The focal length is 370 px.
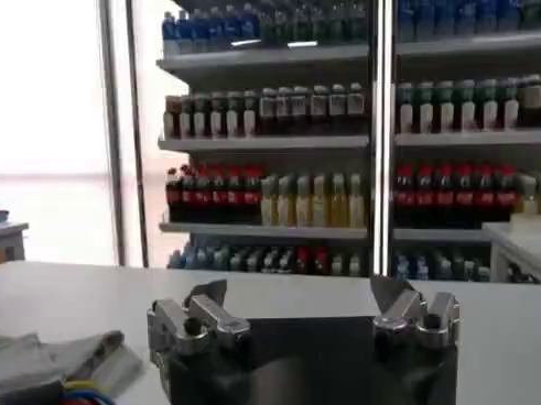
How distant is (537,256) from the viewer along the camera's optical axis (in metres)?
0.794

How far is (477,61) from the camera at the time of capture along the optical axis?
1376 mm

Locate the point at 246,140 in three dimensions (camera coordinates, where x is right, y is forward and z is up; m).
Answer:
(-0.096, 1.491, 0.251)

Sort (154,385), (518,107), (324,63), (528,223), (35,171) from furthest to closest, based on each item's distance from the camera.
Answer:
1. (35,171)
2. (324,63)
3. (518,107)
4. (528,223)
5. (154,385)

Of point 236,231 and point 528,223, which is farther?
point 236,231

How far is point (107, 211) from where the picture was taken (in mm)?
2438

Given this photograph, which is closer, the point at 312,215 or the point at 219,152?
the point at 312,215

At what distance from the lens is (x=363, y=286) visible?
2.079ft

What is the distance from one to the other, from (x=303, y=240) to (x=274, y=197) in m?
0.277

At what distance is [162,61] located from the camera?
160.0cm

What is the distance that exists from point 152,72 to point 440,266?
6.123 feet

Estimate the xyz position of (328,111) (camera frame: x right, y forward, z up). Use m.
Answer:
(0.233, 1.442, 0.359)

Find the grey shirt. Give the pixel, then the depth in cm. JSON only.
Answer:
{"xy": [24, 364], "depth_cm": 40.0}

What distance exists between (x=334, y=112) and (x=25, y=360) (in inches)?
49.68

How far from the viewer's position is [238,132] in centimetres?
154.9

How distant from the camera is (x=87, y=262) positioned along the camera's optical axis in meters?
2.526

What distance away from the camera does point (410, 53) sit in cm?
133.9

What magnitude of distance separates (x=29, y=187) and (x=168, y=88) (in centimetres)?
124.7
